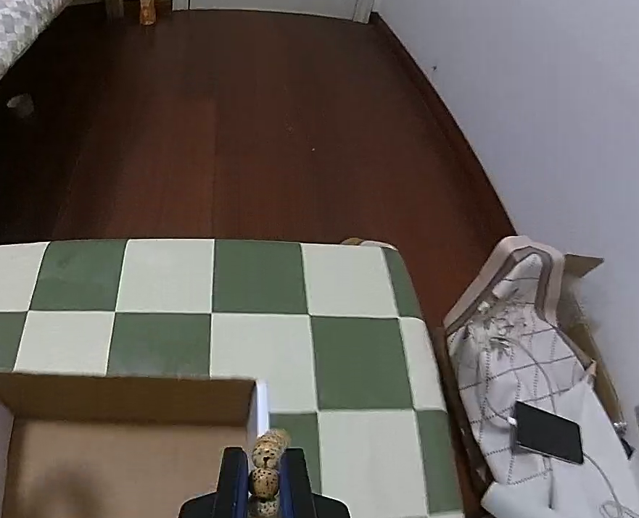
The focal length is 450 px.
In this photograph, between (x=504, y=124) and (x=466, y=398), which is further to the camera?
(x=504, y=124)

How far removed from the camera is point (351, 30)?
1.971 meters

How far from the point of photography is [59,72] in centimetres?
137.6

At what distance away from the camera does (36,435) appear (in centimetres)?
24.5

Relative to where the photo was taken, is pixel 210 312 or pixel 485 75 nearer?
pixel 210 312

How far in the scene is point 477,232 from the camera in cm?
119.2

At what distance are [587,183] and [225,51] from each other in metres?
1.348

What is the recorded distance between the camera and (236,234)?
0.997 m

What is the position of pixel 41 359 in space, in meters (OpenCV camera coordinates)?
(-0.207, 0.069, 0.283)

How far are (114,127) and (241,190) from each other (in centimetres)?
46.8

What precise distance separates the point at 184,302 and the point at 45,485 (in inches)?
6.89

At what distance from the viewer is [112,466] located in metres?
0.246

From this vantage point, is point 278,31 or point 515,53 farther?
point 278,31

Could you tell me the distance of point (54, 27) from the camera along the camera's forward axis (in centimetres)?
165.9

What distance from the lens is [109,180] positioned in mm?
1042

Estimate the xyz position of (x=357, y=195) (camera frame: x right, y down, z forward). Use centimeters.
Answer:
(10.2, -16.7, 116.6)

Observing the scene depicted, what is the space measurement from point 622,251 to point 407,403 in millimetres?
679

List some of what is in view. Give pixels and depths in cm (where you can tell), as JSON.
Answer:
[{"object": "box", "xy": [114, 471], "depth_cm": 24.4}, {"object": "bead bracelet", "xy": [265, 477]}]
